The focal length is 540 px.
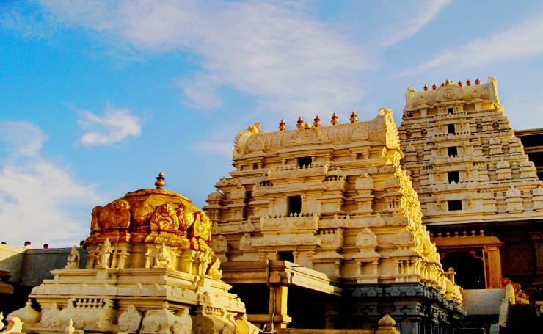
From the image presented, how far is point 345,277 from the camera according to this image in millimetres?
25531

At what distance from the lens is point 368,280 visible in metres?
25.1

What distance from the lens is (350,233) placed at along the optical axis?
27000 millimetres

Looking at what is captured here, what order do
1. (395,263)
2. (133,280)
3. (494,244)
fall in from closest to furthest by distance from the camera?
(133,280)
(395,263)
(494,244)

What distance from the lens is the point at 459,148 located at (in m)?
42.2

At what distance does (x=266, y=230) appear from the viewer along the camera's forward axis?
2791cm

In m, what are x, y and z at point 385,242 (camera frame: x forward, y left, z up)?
(25.92, -5.47, -3.62)

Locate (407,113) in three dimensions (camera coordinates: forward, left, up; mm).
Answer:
(46594, -11732, 4617)

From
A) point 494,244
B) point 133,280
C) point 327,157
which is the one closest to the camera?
point 133,280

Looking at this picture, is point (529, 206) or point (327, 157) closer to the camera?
point (327, 157)

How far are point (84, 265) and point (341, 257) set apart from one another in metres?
11.7

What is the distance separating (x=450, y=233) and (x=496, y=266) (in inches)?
150

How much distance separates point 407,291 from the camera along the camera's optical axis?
79.3ft

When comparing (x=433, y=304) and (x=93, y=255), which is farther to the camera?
(x=433, y=304)

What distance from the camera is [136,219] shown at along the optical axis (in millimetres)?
15703

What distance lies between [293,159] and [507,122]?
68.4ft

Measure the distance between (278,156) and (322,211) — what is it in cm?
523

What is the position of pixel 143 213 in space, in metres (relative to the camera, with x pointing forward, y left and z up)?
(15.70, 3.72, -1.36)

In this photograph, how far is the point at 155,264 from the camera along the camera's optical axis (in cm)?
1485

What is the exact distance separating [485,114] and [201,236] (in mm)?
33760

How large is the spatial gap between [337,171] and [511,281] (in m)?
16.4

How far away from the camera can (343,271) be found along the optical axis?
26203 mm

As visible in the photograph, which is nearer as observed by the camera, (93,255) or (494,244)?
(93,255)
